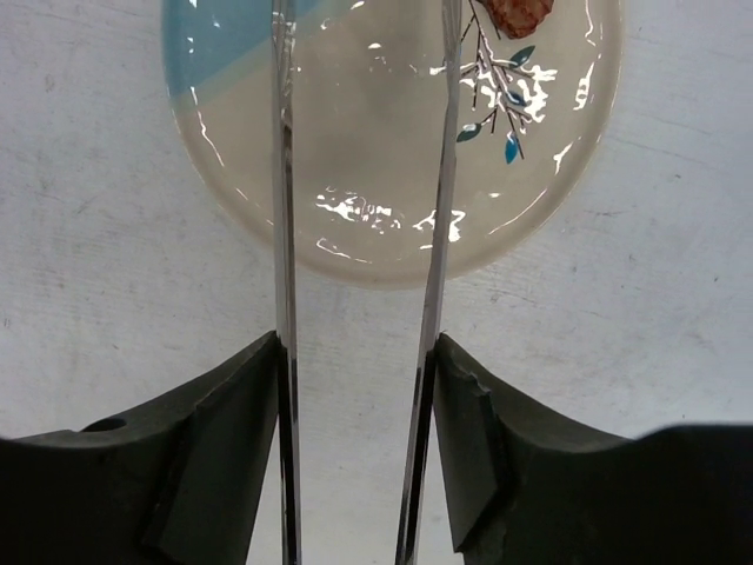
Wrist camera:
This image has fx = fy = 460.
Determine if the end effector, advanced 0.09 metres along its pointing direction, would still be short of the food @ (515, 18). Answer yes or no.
Yes
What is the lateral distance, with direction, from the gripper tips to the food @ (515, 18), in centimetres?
Right 6.6 centimetres
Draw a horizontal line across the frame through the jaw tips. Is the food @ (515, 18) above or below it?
Above
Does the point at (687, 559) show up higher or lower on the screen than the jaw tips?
Lower
